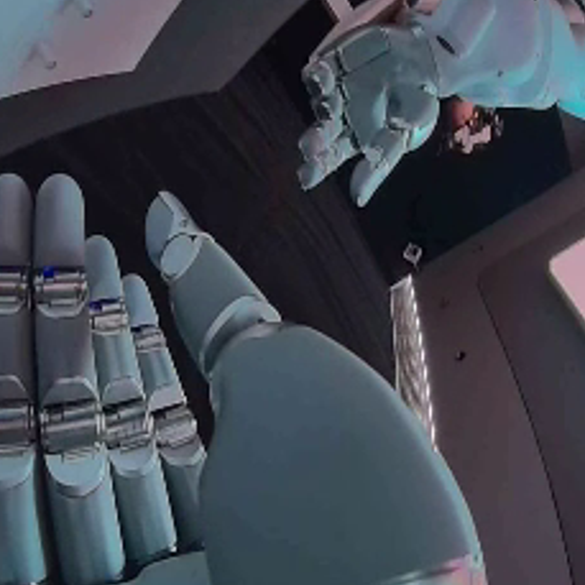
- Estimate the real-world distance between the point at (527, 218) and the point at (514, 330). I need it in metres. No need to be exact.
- Around 1.18 m.
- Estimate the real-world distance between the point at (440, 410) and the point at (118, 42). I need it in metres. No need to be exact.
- Around 2.12 m.
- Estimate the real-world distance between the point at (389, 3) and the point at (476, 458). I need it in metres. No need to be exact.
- Around 1.76 m.
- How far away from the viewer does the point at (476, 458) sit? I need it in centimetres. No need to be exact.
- It's about 158 cm away.
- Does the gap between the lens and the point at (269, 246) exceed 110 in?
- no
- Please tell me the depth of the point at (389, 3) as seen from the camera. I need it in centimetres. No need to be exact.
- I'd say 131 cm.
